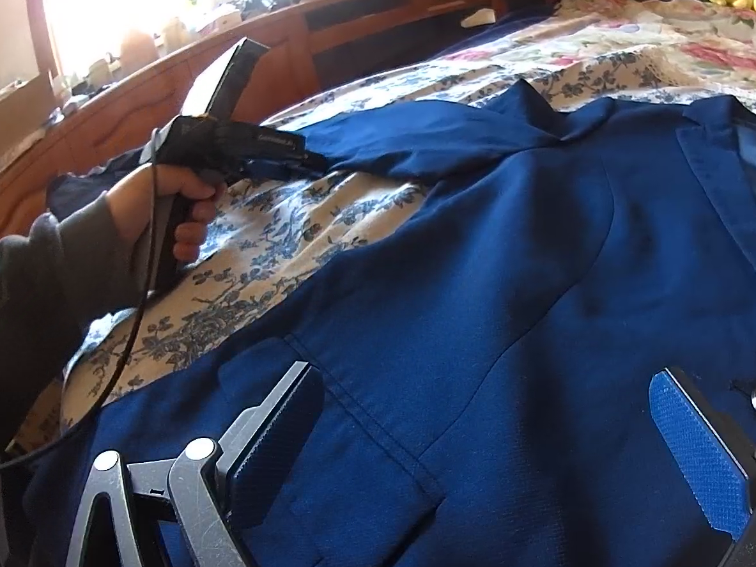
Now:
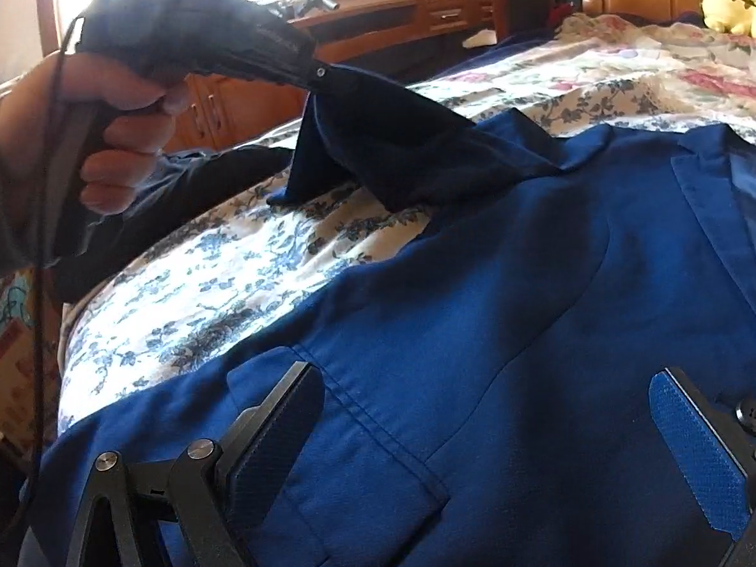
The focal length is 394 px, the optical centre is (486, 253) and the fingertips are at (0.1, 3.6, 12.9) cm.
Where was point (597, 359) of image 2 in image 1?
[601, 344]
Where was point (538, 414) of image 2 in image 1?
[538, 405]
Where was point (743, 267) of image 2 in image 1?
[755, 243]
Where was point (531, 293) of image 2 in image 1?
[531, 273]
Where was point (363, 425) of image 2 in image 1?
[356, 418]
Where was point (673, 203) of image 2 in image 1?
[680, 176]
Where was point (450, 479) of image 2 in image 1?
[444, 476]
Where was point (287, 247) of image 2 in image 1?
[282, 235]
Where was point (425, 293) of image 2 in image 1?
[419, 276]
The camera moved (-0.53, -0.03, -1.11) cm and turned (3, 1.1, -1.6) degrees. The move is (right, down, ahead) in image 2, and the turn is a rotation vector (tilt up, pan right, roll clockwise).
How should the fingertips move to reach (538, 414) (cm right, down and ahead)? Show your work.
Match in image 1: (538, 405)
Lens distortion: too large to triangulate
Estimated depth: about 13.9 cm
Right of the camera: about 2.0 cm
Down from the camera: about 6.1 cm
Offset = (right, down, depth) - fingertips = (2.0, 6.1, 13.9) - (0.1, 3.6, 12.9) = (1.9, 2.5, 1.0) cm
Between the fingers? no
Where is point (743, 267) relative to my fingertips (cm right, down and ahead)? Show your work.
Match in image 1: (755, 243)
Lens distortion: too large to triangulate
Estimated depth: about 21.5 cm
Right of the camera: about 16.6 cm
Down from the camera: about 0.9 cm
Offset = (right, down, depth) - fingertips = (16.6, 0.9, 21.5) - (0.1, 3.6, 12.9) = (16.5, -2.7, 8.6) cm
Between the fingers? no
